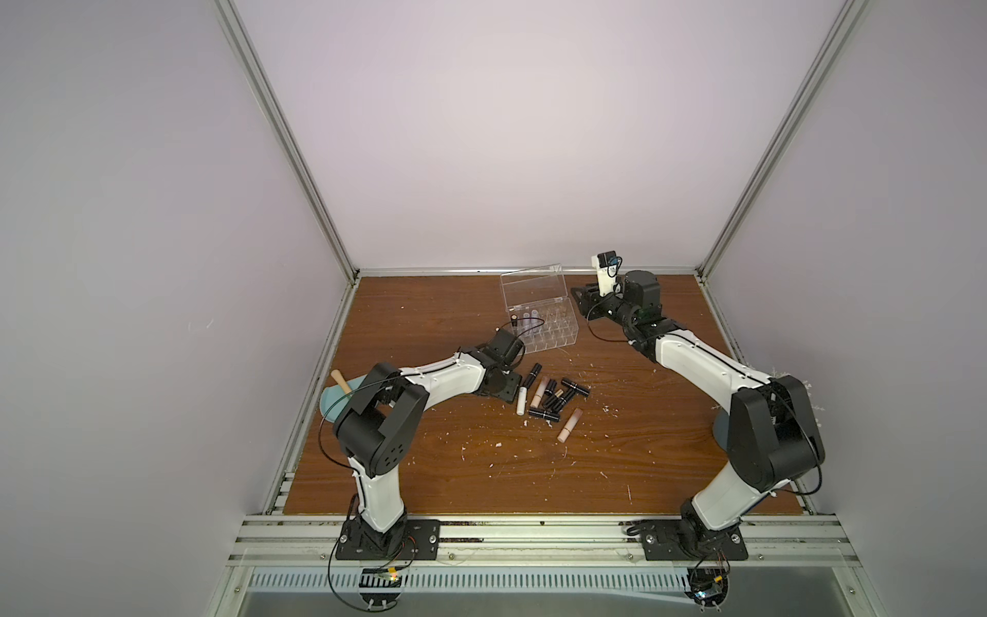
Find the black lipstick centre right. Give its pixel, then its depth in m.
(556, 407), 0.917 m
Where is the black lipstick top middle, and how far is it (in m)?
(536, 368), 0.987 m
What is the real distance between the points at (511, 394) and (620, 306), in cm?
31.5
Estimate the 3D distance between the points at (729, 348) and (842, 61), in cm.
70.1
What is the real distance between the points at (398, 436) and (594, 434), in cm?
55.1
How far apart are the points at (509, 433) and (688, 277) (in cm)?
79.2
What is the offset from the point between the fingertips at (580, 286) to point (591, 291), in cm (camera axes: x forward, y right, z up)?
-10.4, 0.2, -1.7
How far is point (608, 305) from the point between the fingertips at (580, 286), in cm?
12.9
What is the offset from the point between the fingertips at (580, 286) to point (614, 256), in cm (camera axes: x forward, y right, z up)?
-11.8, 4.6, 5.6
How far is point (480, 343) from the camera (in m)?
0.78
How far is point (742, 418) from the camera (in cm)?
46.7
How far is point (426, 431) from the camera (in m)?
0.90
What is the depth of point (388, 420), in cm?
49.3
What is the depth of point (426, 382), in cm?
54.6
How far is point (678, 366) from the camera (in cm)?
61.3
